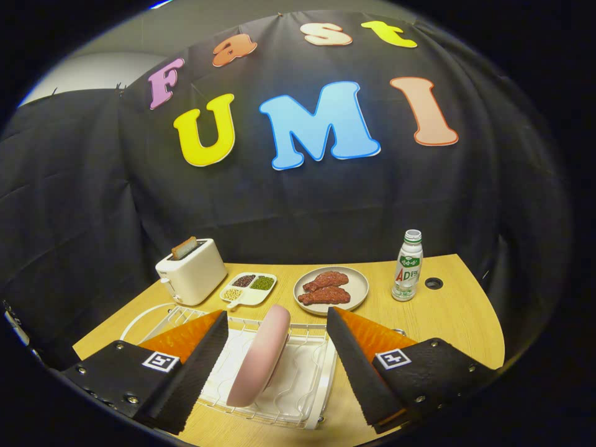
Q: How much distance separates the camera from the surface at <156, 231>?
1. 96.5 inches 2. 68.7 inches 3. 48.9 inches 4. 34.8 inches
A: 4.
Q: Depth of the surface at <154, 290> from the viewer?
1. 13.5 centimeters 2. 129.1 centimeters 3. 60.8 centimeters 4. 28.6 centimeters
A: 3.
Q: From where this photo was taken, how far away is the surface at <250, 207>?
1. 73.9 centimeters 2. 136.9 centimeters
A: 1.
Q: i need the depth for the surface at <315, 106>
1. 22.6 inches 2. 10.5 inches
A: 1.
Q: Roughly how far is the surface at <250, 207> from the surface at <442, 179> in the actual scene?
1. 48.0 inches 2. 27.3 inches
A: 2.
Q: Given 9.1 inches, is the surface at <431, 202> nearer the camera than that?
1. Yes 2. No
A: 2.
